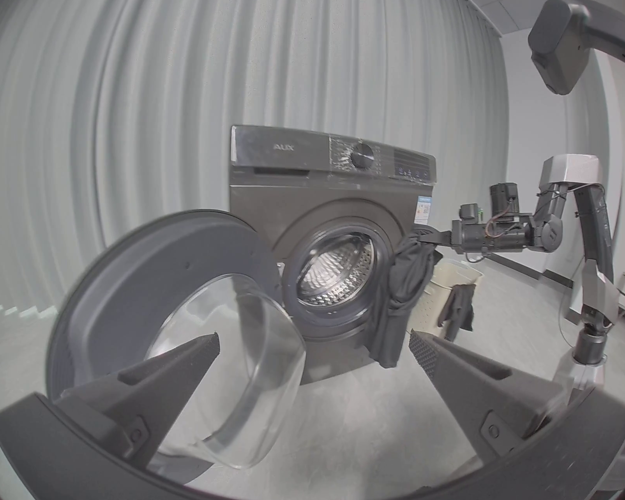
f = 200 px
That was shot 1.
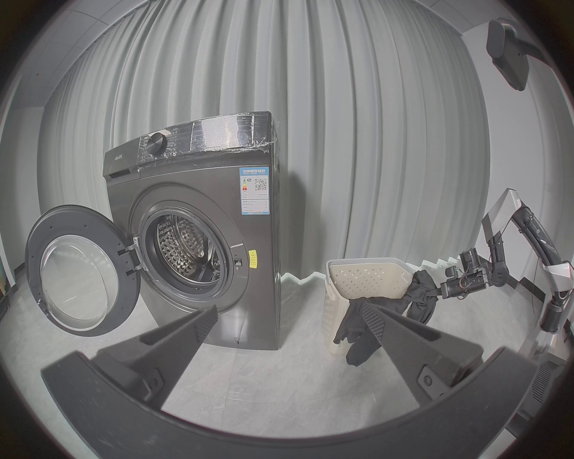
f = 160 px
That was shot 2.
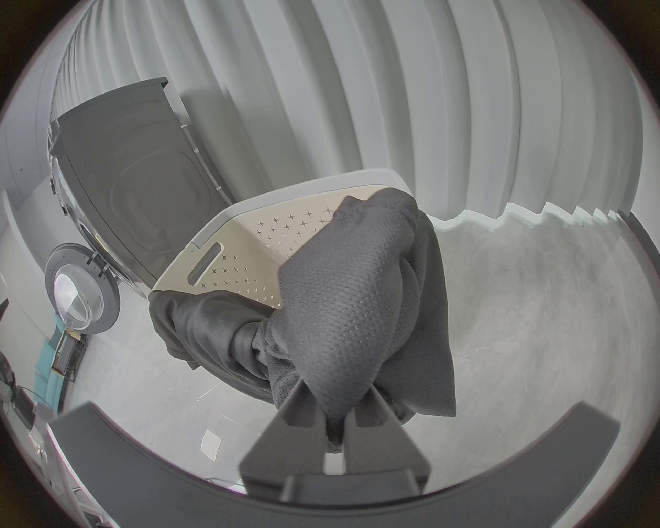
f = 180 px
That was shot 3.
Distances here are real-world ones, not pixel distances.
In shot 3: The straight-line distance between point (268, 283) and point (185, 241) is 295mm.
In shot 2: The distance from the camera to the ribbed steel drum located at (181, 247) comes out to 625mm.
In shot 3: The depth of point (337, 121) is 479mm.
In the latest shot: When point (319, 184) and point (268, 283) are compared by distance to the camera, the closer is point (319, 184).
